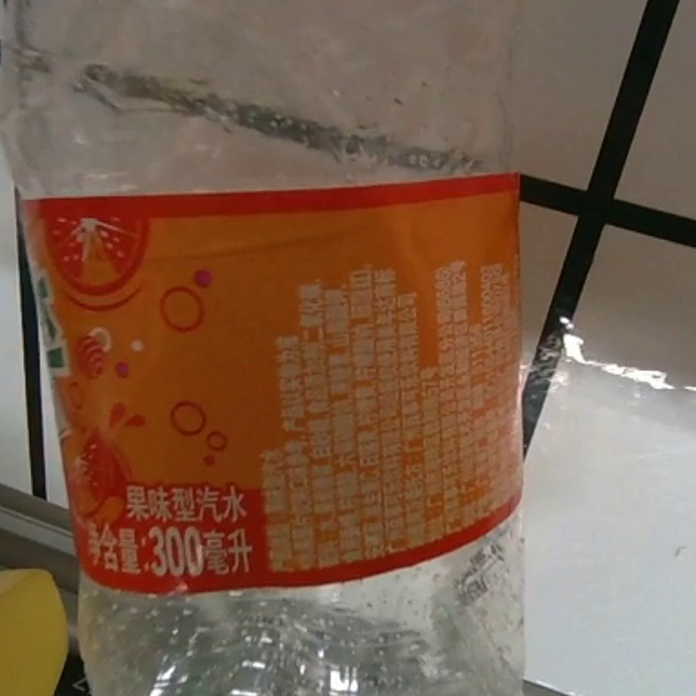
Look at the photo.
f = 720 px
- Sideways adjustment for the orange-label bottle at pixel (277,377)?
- 0.013 meters left
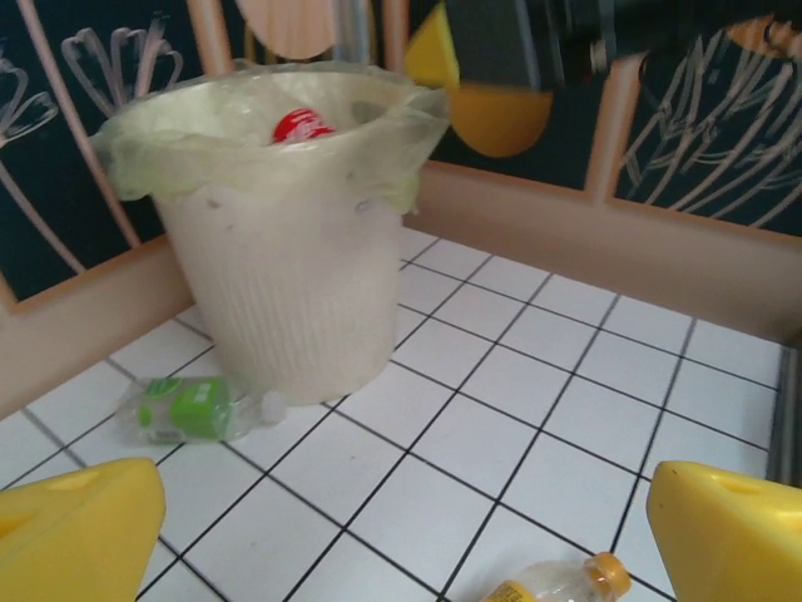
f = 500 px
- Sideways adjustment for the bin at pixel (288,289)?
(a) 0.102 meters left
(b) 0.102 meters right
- a
